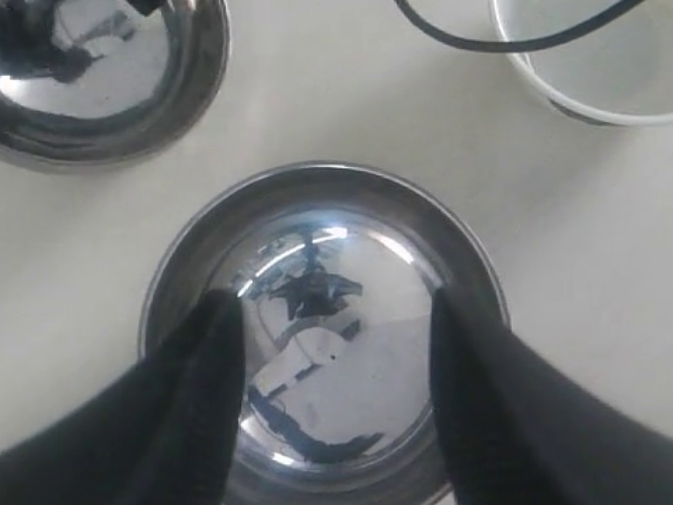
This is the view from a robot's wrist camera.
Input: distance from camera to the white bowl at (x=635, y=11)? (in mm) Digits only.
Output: 363
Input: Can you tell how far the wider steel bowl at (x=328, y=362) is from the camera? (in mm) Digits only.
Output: 247
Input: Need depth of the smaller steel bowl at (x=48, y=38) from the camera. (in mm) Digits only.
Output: 333
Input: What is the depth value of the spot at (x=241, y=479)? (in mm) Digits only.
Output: 244
